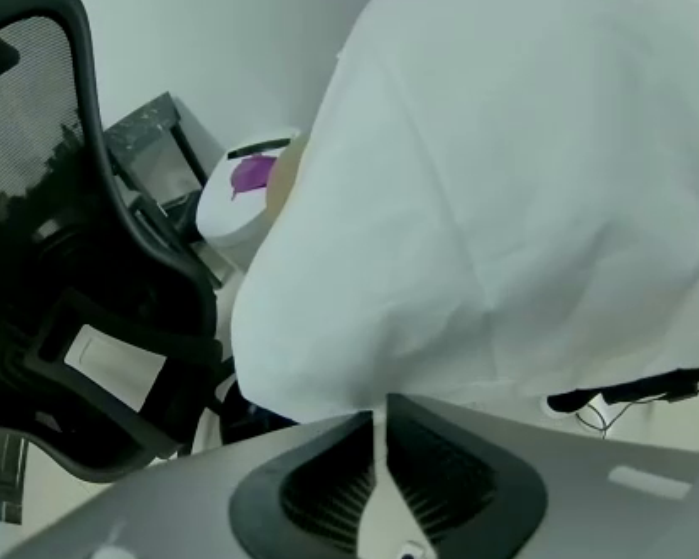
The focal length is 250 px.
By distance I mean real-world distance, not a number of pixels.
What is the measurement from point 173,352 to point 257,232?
474 mm

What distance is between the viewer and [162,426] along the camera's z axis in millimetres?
367

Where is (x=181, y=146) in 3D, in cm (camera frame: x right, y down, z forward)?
(-81.0, -62.4, 103.4)

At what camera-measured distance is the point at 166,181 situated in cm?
115.8

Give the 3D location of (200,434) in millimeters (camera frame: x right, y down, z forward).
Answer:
(-530, 539, 762)

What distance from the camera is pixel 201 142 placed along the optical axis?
1086mm

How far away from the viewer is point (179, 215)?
3.519 feet

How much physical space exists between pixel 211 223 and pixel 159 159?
2.296 feet

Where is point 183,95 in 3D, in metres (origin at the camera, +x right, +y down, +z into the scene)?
(-0.763, -0.810, 0.899)

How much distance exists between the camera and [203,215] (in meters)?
0.83

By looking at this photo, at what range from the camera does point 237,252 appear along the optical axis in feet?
2.63

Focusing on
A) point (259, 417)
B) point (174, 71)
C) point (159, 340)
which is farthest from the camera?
point (174, 71)

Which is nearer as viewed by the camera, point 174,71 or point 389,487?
point 389,487

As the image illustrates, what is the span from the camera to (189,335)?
17.87 inches

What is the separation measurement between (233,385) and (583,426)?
1.09 meters

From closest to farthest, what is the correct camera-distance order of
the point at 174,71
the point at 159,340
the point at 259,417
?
1. the point at 159,340
2. the point at 259,417
3. the point at 174,71

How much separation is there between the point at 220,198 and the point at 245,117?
486 mm

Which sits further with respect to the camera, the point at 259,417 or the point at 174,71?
the point at 174,71

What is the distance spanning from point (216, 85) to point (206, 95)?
0.07 meters

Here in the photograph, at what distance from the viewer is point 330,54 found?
0.86 metres

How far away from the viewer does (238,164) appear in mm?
888

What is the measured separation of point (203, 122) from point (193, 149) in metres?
0.15
